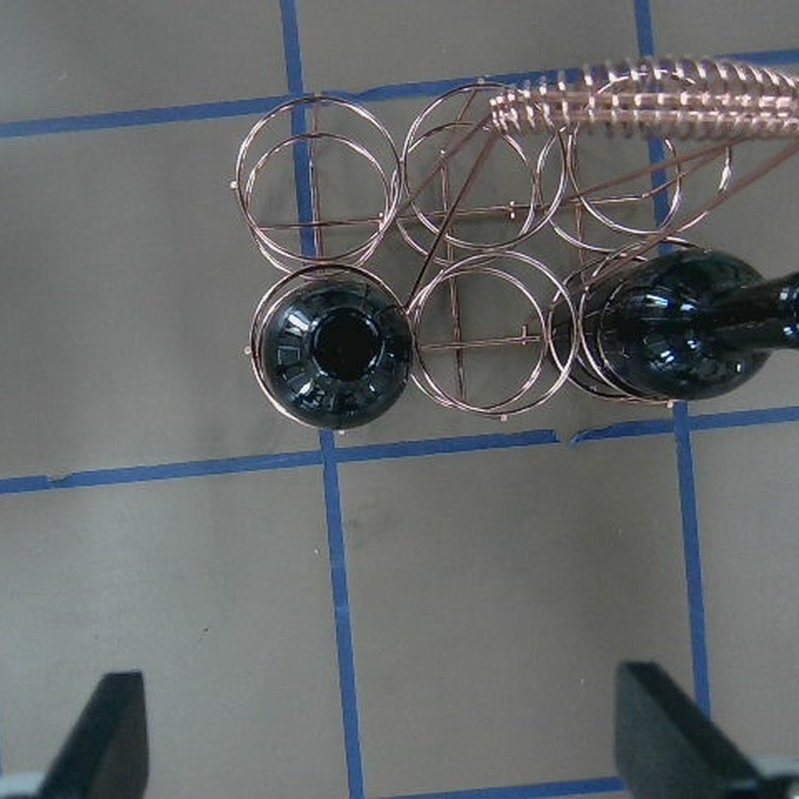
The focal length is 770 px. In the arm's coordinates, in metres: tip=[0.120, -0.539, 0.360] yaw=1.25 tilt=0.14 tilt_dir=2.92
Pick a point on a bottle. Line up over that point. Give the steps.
Bottle: pixel (683, 325)
Going straight down, the gripper lands at: (346, 509)
Error right in the picture ≈ 0.149 m
Error up in the picture ≈ 0.097 m
Picture right, in the arm's axes = (cos(yaw), sin(yaw)) = (cos(1.25), sin(1.25)) = (0.315, 0.949)
Picture up, in the arm's axes = (-sin(yaw), cos(yaw)) = (-0.949, 0.315)
Move = error right · picture right + error up · picture up = 0.149 · (0.315, 0.949) + 0.097 · (-0.949, 0.315) = (-0.045, 0.172) m
Goal = tip + move = (0.120, -0.539) + (-0.045, 0.172) = (0.075, -0.367) m
Distance to move = √((-0.045)² + 0.172²) = 0.178 m
Lined up already (within 0.02 m)? 0.178 ≥ 0.02, so no
